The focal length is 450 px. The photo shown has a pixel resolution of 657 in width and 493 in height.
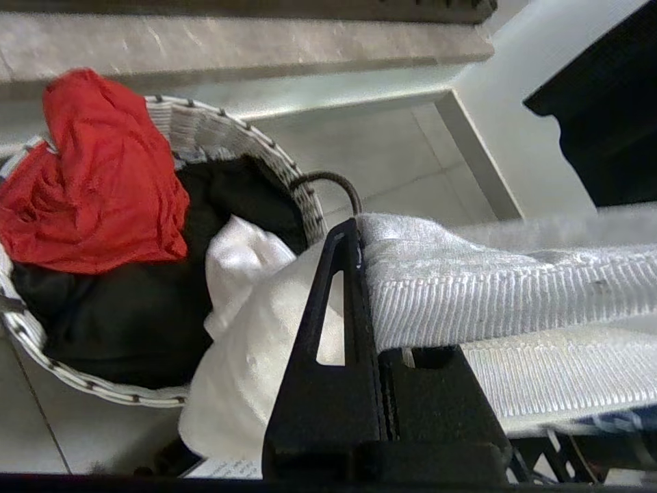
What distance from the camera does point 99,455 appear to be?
0.64 metres

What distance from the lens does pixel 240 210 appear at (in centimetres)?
56.6

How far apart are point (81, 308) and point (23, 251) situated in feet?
0.27

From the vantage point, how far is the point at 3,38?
1.721 ft

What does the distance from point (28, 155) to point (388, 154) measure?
0.94 m

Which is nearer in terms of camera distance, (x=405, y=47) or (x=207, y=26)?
(x=207, y=26)

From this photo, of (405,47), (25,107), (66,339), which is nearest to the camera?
(66,339)

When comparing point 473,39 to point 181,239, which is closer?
point 181,239

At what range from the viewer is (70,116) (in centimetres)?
44.5

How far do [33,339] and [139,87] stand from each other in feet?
1.29

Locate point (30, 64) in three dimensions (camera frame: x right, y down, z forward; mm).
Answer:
(-359, -219, 533)

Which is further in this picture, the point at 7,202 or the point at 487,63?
the point at 487,63

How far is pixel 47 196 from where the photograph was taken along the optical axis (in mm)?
436

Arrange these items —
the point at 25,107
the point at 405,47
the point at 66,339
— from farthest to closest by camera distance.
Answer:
the point at 405,47 > the point at 25,107 > the point at 66,339

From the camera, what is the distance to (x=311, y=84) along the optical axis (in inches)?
36.46

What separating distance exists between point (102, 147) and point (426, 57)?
851 mm

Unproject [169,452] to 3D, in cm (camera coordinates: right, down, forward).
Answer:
(-24.7, 32.0, 68.2)

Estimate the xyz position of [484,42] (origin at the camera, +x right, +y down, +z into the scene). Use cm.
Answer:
(44.1, -57.7, 127.2)

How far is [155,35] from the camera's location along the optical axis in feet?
2.11

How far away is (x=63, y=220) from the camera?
0.44 metres

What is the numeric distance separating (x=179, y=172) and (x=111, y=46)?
207 millimetres

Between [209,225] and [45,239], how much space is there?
0.17 m

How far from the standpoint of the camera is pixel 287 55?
2.583ft
